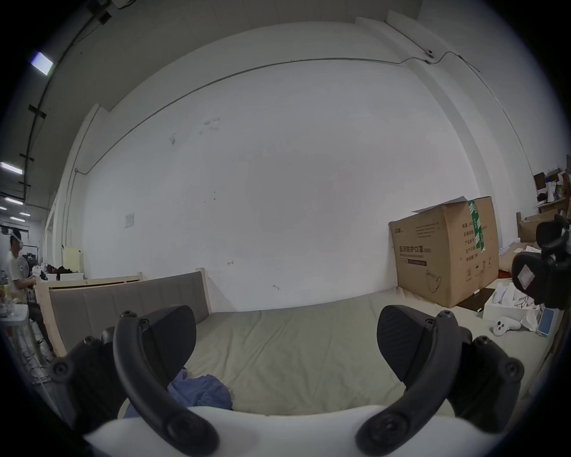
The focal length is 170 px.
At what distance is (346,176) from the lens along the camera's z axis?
122.9 centimetres

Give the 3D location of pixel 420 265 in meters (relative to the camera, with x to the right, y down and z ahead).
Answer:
(0.799, 0.214, 0.787)

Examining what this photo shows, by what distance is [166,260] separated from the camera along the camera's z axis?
1.340m

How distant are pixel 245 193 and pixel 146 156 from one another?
1644 millimetres

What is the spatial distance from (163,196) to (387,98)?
102.29 inches

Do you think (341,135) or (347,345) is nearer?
(347,345)

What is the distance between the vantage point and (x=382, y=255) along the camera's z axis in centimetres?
113.4

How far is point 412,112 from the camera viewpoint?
119.1cm

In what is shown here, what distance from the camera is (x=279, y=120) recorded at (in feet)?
4.467

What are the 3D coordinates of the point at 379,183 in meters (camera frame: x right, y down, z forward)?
(0.744, -0.367, 1.189)

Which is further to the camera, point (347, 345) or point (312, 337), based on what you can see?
point (312, 337)

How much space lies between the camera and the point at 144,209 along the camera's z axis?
1.455 metres

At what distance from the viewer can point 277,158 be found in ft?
4.321

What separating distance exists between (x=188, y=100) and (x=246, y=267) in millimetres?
2319

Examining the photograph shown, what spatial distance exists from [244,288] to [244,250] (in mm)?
294

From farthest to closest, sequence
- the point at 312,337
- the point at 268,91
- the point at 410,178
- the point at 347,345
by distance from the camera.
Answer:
the point at 268,91 > the point at 410,178 > the point at 312,337 > the point at 347,345

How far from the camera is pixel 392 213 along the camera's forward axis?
1.153 meters

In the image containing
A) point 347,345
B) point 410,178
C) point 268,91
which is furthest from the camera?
point 268,91

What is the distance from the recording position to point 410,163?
1163mm

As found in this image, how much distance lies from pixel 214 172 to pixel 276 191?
24.29 inches

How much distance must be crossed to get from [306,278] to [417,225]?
32.18 inches

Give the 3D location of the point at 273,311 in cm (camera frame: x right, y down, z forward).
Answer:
(-8.7, 59.3, 113.4)
